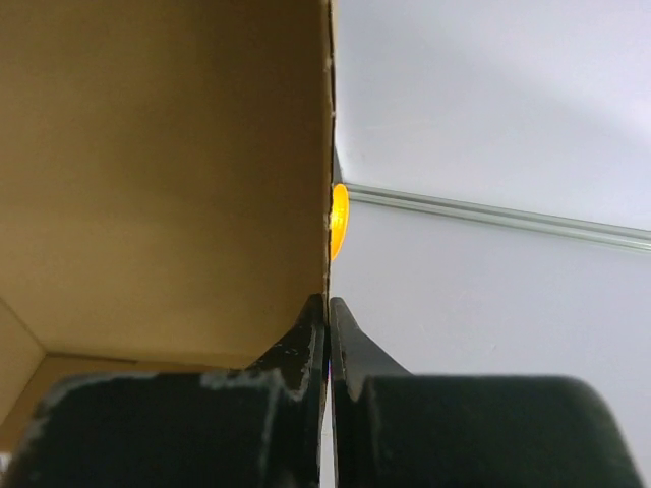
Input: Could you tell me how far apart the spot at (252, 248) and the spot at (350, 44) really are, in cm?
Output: Roughly 47.1 cm.
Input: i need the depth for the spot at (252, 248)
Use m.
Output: Roughly 0.188 m.
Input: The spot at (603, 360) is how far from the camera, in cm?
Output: Roughly 61.7 cm.
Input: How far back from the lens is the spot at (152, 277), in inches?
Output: Roughly 8.1 in.
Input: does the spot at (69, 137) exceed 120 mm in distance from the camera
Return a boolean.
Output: True
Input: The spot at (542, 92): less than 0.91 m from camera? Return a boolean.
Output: True
